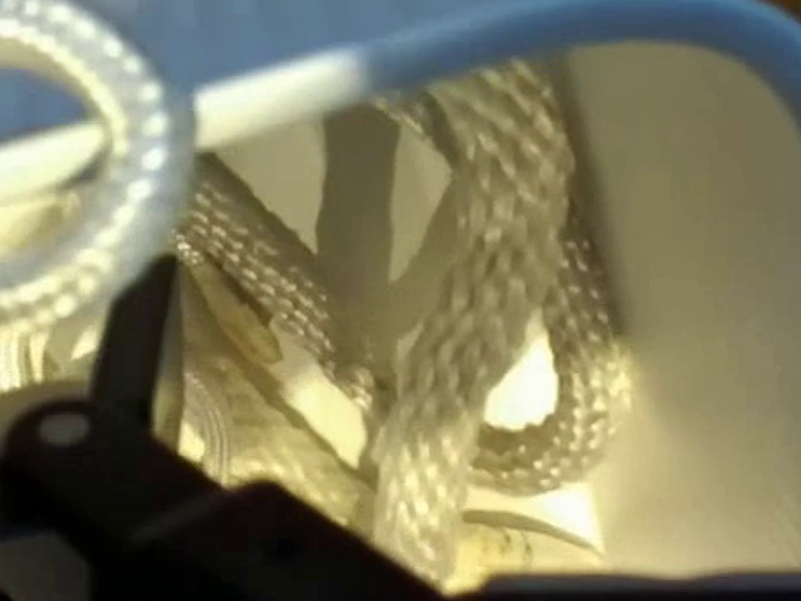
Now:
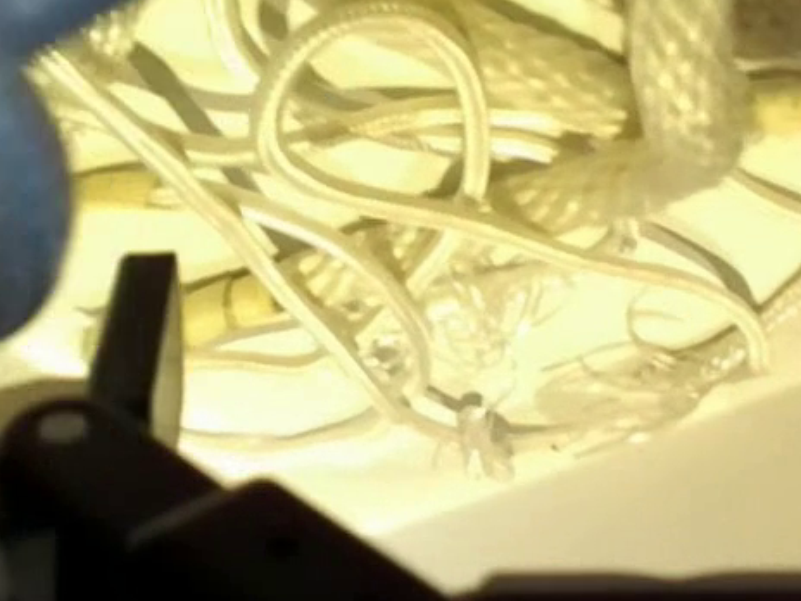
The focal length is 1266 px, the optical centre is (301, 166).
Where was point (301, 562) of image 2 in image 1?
on the gripper
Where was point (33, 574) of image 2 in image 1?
on the gripper
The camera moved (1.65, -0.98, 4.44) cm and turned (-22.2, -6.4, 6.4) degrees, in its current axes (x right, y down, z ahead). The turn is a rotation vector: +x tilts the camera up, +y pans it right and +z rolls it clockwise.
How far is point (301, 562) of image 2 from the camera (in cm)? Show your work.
Same point in image 1: it moves with the camera, so can't triangulate
Estimated depth ≈ 9.0 cm
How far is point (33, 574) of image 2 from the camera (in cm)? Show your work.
Same point in image 1: it moves with the camera, so can't triangulate
Estimated depth ≈ 11.4 cm
